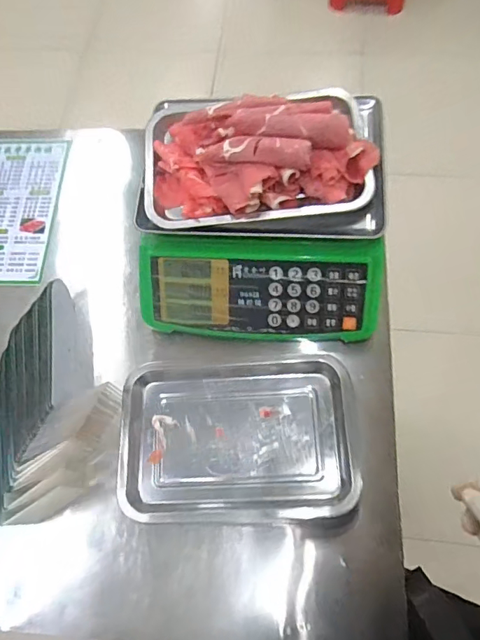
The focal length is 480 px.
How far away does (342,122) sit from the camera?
0.585m

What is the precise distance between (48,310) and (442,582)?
1281 mm

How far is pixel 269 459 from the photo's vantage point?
2.057 ft

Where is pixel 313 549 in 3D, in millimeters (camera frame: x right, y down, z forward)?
(90, 282, 590)

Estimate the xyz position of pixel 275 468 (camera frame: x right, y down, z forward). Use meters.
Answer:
(0.046, 0.193, 0.622)

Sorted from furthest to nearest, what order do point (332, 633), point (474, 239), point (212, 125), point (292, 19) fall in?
point (292, 19) → point (474, 239) → point (212, 125) → point (332, 633)

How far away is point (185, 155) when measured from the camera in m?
0.651

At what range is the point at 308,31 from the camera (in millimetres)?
2103

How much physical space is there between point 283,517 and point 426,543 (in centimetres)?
99.2

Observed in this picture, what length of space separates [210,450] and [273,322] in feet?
0.641

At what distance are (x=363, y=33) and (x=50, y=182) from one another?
1852 mm

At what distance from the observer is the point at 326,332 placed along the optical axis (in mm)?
675

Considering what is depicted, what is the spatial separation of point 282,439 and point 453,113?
1.952 metres

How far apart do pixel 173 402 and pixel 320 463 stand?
0.699ft

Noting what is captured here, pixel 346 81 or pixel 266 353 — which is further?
pixel 346 81

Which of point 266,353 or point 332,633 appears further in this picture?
point 266,353

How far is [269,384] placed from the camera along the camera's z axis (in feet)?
2.177

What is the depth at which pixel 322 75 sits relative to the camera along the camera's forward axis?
217.8cm

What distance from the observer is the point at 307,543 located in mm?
591

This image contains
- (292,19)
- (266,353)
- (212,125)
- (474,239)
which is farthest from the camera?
(292,19)

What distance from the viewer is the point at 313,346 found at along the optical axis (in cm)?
68.2

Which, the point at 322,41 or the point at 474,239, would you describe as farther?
the point at 322,41

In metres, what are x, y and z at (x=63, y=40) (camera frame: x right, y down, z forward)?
(-0.740, -1.167, 2.006)
